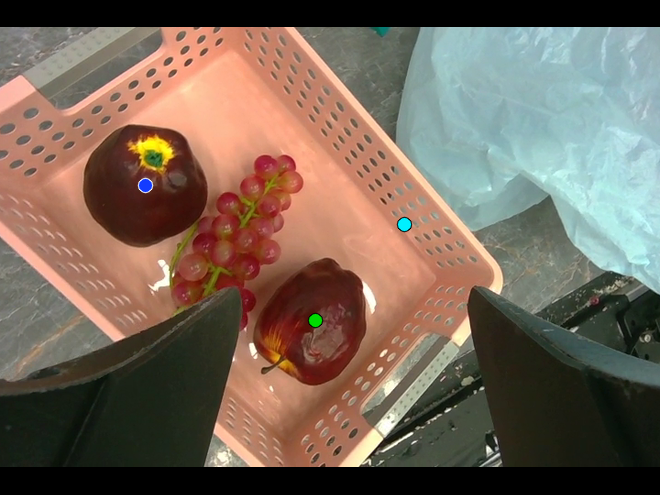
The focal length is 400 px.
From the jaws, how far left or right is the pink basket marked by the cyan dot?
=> right 4.0 centimetres
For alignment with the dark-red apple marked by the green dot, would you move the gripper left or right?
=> left
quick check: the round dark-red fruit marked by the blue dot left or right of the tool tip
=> left
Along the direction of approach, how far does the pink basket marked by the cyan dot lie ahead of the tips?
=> 14.5 centimetres
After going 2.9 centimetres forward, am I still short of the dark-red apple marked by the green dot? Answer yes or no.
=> yes
